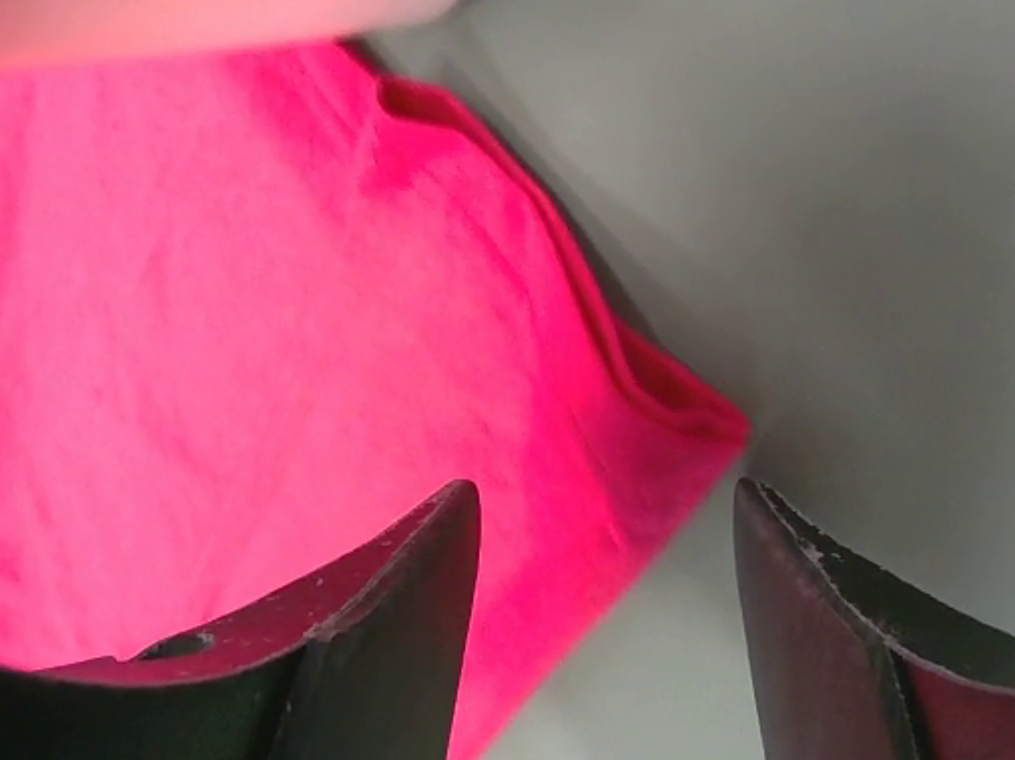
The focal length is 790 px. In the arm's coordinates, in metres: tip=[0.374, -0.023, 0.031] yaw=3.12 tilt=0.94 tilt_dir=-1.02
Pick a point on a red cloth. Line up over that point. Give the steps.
Red cloth: pixel (289, 303)
Spot straight below the gripper: (650, 481)
Offset right in the image ≈ -0.122 m
Offset up in the image ≈ 0.034 m
Image right, in the arm's axes = (cos(yaw), sin(yaw)) = (cos(3.12), sin(3.12)) = (-1.000, 0.022)
Image up, in the arm's axes = (-sin(yaw), cos(yaw)) = (-0.022, -1.000)
Move = offset right × image right + offset up × image up = -0.122 × (-1.000, 0.022) + 0.034 × (-0.022, -1.000) = (0.121, -0.037) m
Target = tip + move = (0.374, -0.023) + (0.121, -0.037) = (0.495, -0.060) m
Length of the move = √(0.121² + (-0.037)²) = 0.127 m
Already lined up (within 0.02 m)? 0.127 ≥ 0.02, so no
